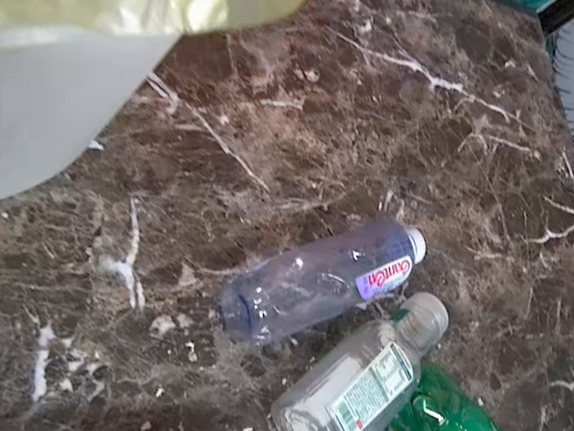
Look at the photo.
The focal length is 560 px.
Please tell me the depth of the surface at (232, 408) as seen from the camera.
about 39.9cm

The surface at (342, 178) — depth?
about 51.3cm

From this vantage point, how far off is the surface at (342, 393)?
about 37.5cm

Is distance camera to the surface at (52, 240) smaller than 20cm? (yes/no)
no

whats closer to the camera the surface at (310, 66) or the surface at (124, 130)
the surface at (124, 130)

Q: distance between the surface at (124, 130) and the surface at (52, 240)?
about 8.9cm

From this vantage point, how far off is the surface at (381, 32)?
about 60.4cm

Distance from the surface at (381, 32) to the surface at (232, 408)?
about 39.7cm

